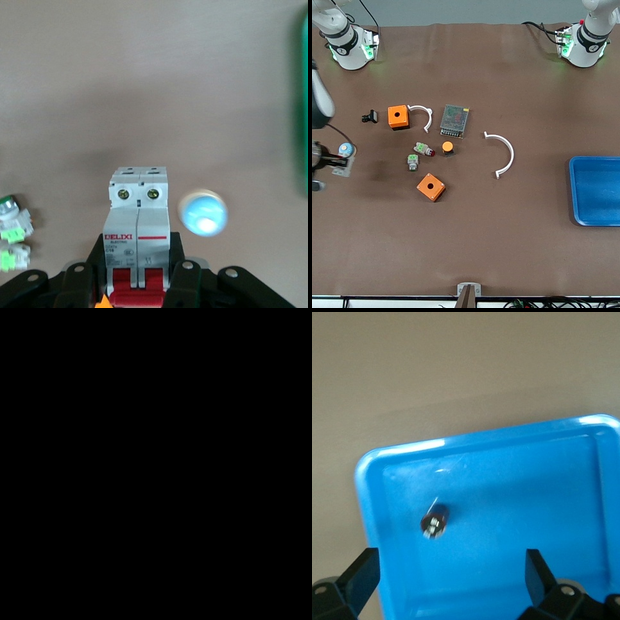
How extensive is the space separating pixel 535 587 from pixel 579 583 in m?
0.263

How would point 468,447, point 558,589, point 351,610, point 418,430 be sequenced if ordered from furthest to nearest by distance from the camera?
point 418,430
point 468,447
point 558,589
point 351,610

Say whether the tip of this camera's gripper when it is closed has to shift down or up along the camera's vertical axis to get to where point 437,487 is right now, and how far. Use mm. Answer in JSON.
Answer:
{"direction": "up", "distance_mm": 36}

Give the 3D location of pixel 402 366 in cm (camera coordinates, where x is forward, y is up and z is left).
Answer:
(31.7, 12.7, 8.1)

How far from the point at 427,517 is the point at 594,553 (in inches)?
9.11

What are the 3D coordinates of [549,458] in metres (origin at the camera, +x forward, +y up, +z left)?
(0.321, 0.010, -0.108)

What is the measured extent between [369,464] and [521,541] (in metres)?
0.219

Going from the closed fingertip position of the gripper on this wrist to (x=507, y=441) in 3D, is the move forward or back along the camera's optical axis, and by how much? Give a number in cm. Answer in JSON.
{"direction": "forward", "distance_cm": 13.8}

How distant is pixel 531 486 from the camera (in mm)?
326

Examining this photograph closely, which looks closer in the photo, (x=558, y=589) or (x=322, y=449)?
(x=558, y=589)

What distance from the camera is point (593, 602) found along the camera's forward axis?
0.104 metres

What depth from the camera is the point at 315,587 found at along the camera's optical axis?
105 millimetres

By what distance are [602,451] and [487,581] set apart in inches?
9.06

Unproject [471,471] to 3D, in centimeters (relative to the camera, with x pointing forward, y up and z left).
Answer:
(32.5, -0.8, -0.7)

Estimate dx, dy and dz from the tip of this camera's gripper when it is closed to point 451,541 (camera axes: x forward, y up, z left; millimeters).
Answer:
(172, -39, 11)

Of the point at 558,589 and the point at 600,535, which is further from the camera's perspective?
the point at 600,535

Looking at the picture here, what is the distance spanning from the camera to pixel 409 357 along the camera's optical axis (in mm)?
315

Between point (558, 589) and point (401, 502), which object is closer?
point (558, 589)

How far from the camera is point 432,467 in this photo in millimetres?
326

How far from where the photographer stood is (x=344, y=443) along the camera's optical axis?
12.89 inches

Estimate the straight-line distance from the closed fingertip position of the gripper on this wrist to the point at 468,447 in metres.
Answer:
0.160

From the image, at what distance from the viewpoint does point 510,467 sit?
324 mm

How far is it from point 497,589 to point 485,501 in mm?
126

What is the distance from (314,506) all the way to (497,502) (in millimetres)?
248

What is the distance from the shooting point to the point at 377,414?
323mm

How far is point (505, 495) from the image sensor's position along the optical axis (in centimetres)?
32.8

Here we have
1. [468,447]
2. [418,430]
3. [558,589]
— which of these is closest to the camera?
[558,589]
